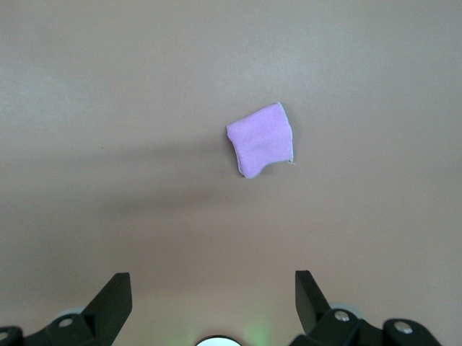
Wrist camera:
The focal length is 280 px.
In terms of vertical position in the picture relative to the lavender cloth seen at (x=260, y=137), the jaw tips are further down.
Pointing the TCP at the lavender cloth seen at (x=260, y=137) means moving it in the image up.
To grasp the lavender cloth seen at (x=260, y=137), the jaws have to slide right.
